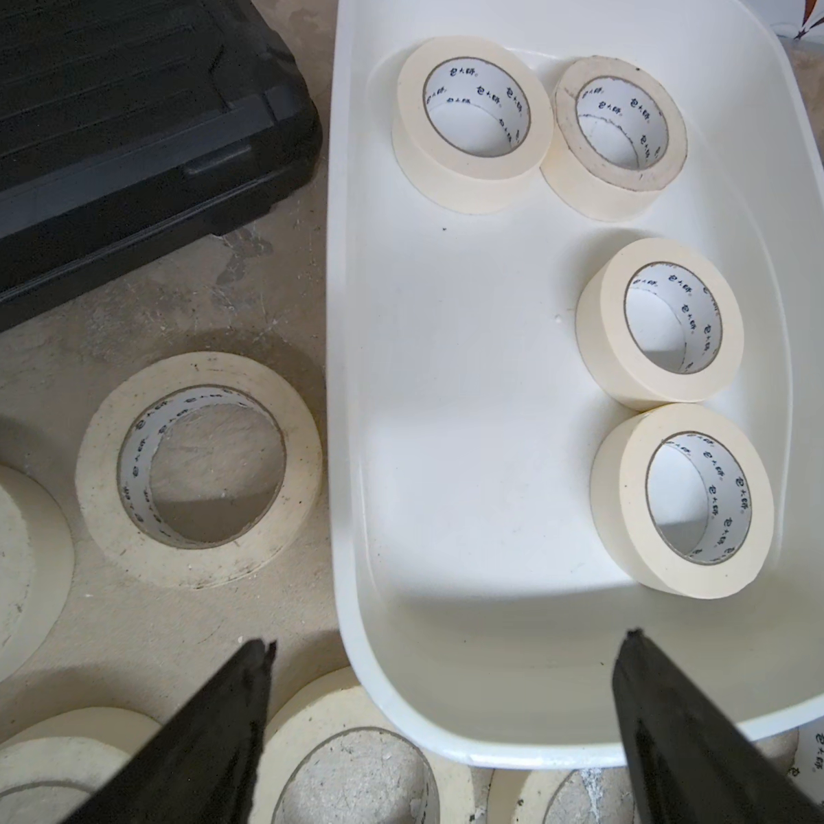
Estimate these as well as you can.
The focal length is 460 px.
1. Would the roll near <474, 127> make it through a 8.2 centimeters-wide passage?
No.
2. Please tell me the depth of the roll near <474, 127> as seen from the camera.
14.5 inches.
